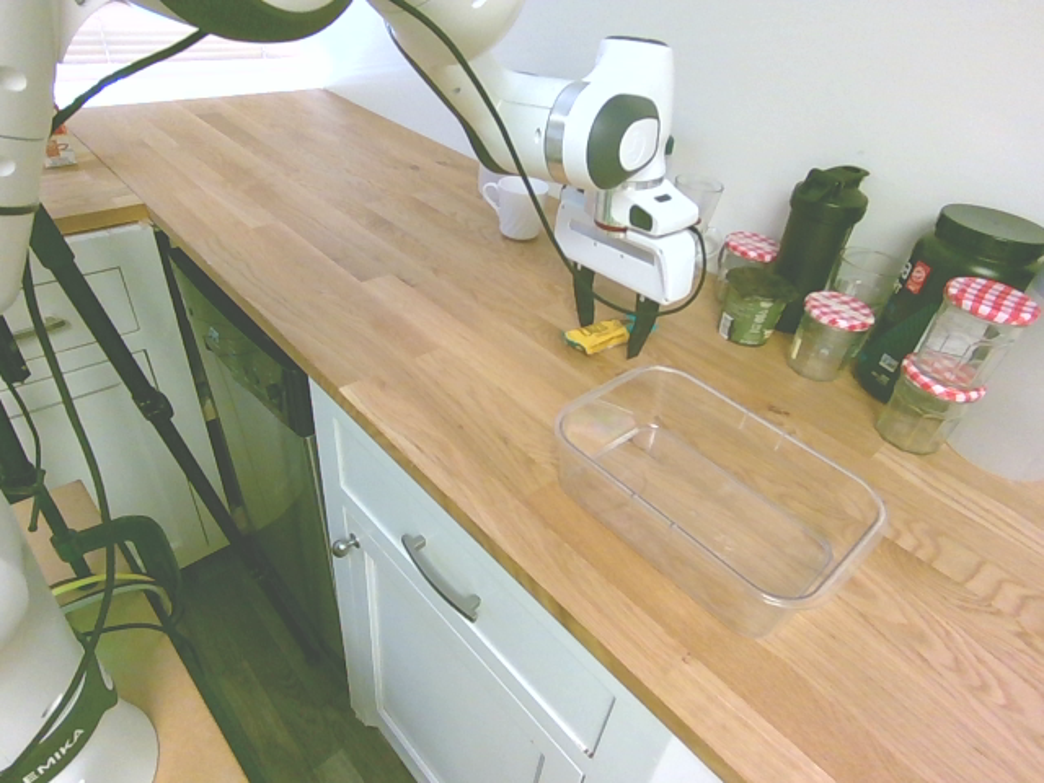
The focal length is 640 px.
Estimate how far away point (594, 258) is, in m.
0.77
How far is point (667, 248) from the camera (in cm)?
66.3
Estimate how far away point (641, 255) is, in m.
0.70
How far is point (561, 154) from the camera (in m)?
0.58
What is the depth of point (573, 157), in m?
0.58
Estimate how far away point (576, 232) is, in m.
0.78
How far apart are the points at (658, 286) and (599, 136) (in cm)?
19.2
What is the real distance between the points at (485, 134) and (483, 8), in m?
0.23
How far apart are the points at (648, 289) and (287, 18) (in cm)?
50.9
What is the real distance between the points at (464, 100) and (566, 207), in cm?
23.3
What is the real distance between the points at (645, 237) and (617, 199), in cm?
4.9
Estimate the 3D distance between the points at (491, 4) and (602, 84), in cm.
20.9
